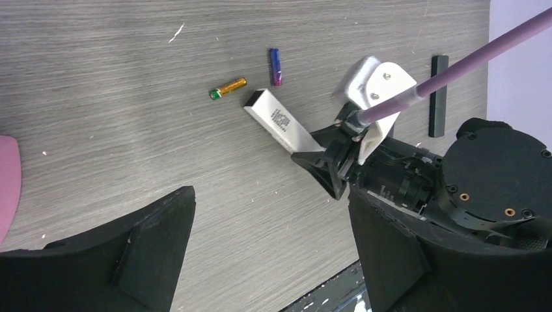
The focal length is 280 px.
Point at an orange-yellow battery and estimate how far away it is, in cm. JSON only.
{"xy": [238, 84], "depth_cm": 31.0}
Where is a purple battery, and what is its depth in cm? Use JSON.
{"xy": [275, 51], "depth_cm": 33.2}
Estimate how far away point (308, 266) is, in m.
0.42
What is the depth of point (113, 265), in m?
0.07
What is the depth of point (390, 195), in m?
0.25
